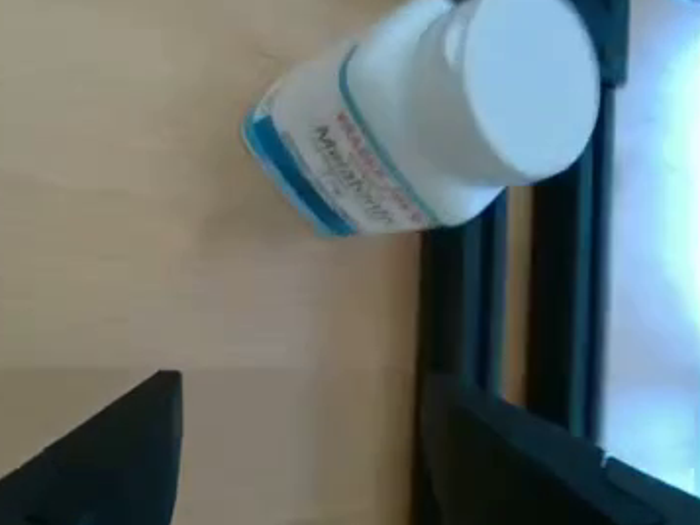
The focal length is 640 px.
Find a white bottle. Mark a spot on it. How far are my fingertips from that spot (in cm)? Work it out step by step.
Where the fingertips would meet: pixel (319, 397), depth ≈ 10.9 cm
White bottle: pixel (432, 112), depth ≈ 12.8 cm
Forward = object depth − fingertip depth = 12.8 − 10.9 = 1.9 cm
Right of the fingertips ≈ 2.5 cm
Down from the fingertips ≈ -5.4 cm
Distance = √(forward² + right² + down²) = √(1.9² + 2.5² + (-5.4)²) = 6.2 cm
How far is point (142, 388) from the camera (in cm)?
9.2
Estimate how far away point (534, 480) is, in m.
0.07
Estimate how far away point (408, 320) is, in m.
0.22
